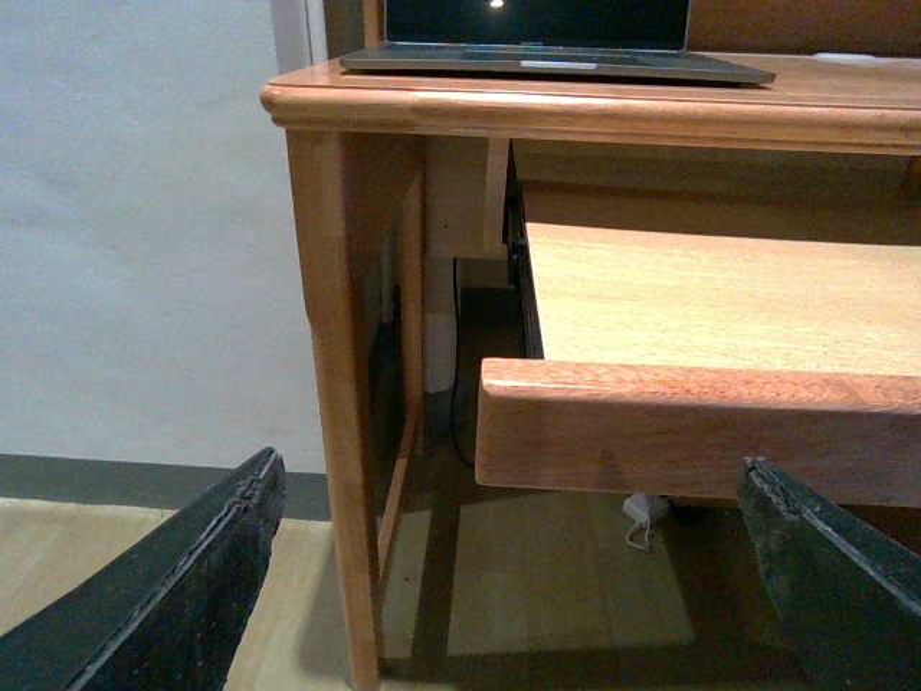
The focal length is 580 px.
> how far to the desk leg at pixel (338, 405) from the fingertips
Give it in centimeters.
39.2
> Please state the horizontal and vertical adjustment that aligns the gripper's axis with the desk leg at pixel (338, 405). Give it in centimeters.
10.9 to the left, then 20.6 down
